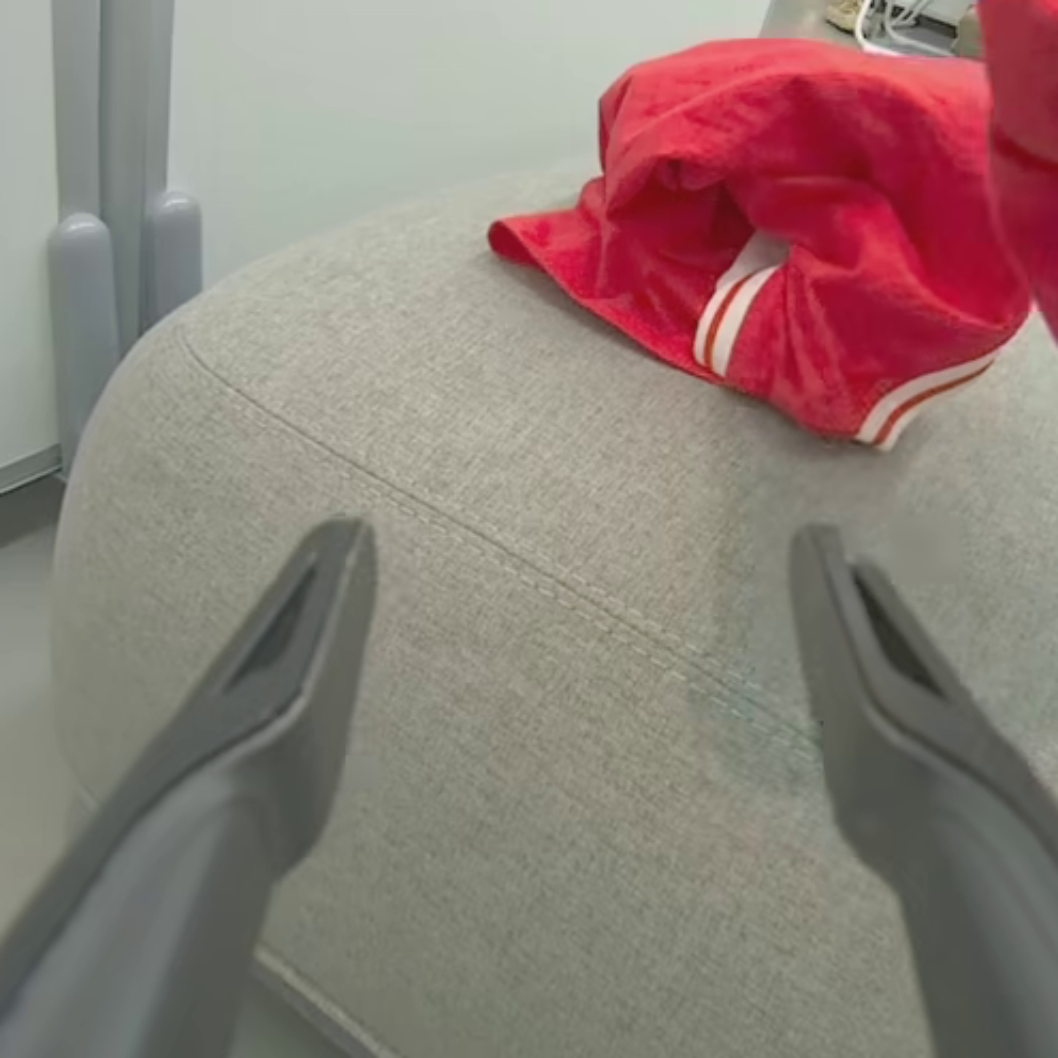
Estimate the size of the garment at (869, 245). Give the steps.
Real span ≈ 16.2 cm
Opposite edges: (617, 81), (1008, 336)
Span in pixels = √((1008 − 617)² + (336 − 81)²) = 467 px
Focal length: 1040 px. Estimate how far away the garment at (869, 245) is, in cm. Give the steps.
Distance from the camera = focal length × real span / span in pixels = 1040 × 16.2 / 467 = 36.1 cm
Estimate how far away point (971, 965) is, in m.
0.066
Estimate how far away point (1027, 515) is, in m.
0.332
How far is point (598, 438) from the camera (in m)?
0.329
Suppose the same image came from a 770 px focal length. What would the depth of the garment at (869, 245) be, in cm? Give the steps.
Distance from the camera = focal length × real span / span in pixels = 770 × 16.2 / 467 = 26.7 cm
